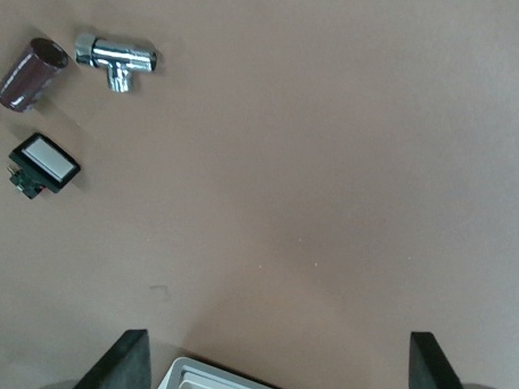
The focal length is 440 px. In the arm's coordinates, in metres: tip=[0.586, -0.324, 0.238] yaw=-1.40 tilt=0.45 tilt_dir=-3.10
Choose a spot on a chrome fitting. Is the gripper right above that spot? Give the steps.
Chrome fitting: pixel (116, 57)
Going straight down, the gripper lands at: (310, 114)
Error right in the image ≈ -0.148 m
Error up in the image ≈ 0.055 m
Image right, in the arm's axes = (cos(yaw), sin(yaw)) = (cos(-1.40), sin(-1.40)) = (0.170, -0.985)
Image up, in the arm's axes = (-sin(yaw), cos(yaw)) = (0.985, 0.170)
Move = error right × image right + error up × image up = -0.148 × (0.170, -0.985) + 0.055 × (0.985, 0.170) = (0.029, 0.155) m
New position = tip + move = (0.586, -0.324) + (0.029, 0.155) = (0.615, -0.169) m
Distance to move = √(0.029² + 0.155²) = 0.158 m
Lined up (within 0.02 m)? 0.158 ≥ 0.02, so no
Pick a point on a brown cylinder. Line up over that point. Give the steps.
Brown cylinder: pixel (31, 74)
Going straight down, the gripper lands at: (310, 114)
Error right in the image ≈ -0.219 m
Error up in the image ≈ 0.044 m
Image right, in the arm's axes = (cos(yaw), sin(yaw)) = (cos(-1.40), sin(-1.40)) = (0.170, -0.985)
Image up, in the arm's axes = (-sin(yaw), cos(yaw)) = (0.985, 0.170)
Move = error right × image right + error up × image up = -0.219 × (0.170, -0.985) + 0.044 × (0.985, 0.170) = (0.006, 0.223) m
New position = tip + move = (0.586, -0.324) + (0.006, 0.223) = (0.592, -0.101) m
Distance to move = √(0.006² + 0.223²) = 0.223 m
Already lined up (within 0.02 m)? 0.223 ≥ 0.02, so no
